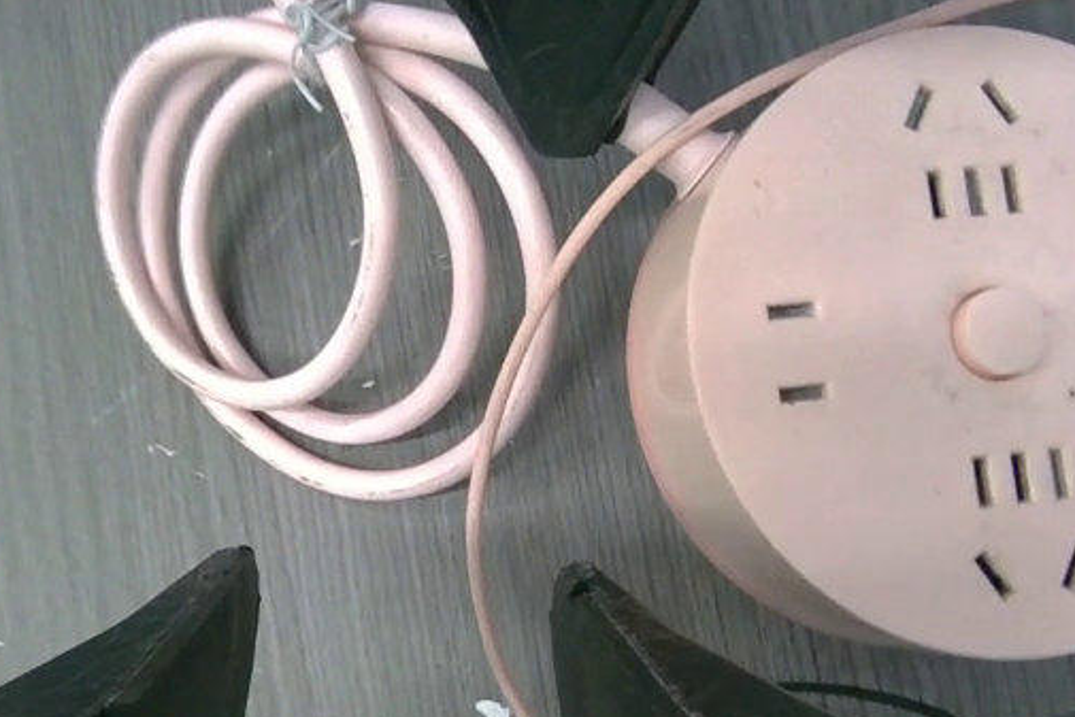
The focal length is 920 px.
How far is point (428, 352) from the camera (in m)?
0.217
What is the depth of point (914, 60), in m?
0.143
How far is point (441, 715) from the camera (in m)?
0.214
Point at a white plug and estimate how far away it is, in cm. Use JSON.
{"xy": [965, 360], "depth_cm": 13.7}
